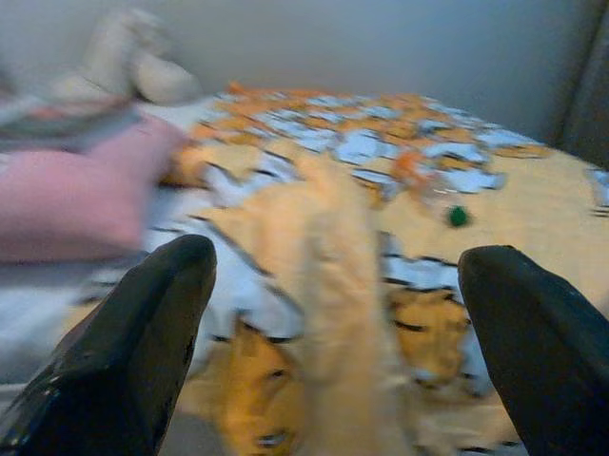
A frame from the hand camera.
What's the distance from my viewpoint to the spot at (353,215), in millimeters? The camera is 450 mm from the spot at (353,215).
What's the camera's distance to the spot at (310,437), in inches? 15.8 in.
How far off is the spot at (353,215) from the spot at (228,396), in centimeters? The distance is about 23.6 cm.
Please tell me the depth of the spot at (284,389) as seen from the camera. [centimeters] The depth is 38.2 cm.
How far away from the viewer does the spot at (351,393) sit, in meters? Close to 0.387 m.
